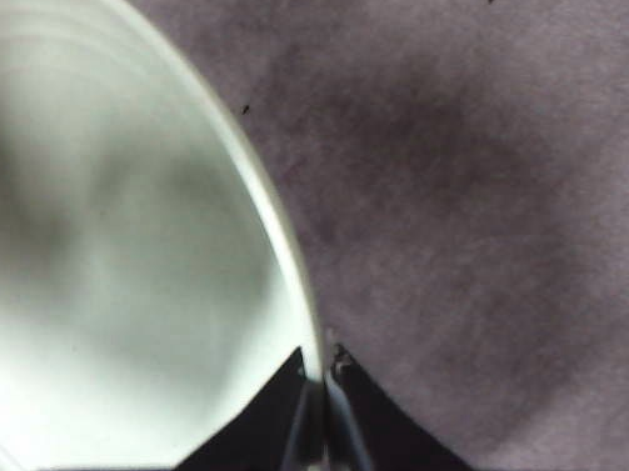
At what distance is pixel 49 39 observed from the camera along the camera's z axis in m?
0.147

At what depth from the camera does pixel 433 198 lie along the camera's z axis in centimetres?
23.3

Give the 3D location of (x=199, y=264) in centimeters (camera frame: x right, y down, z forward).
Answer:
(-3.2, 0.8, 15.6)

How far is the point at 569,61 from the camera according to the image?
22.2cm

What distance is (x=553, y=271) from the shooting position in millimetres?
202

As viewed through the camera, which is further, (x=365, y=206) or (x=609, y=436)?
(x=365, y=206)

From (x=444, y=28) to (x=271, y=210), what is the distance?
17.9 cm

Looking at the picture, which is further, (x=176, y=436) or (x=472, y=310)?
(x=472, y=310)

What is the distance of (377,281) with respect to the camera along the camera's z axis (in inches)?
9.25

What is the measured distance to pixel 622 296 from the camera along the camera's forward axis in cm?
18.9

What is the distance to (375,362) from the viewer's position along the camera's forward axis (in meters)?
0.225

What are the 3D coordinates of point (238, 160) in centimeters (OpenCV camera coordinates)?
(-1.4, -1.4, 10.7)

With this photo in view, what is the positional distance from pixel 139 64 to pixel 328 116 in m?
0.137

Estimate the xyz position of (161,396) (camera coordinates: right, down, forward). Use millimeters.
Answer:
(-45, 48, 166)

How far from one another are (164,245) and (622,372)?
152 mm

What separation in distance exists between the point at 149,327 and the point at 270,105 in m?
0.147

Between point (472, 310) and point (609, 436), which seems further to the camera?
point (472, 310)

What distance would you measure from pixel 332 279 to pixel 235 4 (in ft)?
0.522

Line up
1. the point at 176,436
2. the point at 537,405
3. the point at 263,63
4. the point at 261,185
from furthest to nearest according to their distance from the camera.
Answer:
the point at 263,63
the point at 537,405
the point at 176,436
the point at 261,185

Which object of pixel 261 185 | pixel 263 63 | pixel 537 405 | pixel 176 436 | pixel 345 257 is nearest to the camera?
pixel 261 185

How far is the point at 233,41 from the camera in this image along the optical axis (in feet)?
0.977

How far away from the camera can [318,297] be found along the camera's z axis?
0.247 meters

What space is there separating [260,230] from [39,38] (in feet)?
0.251
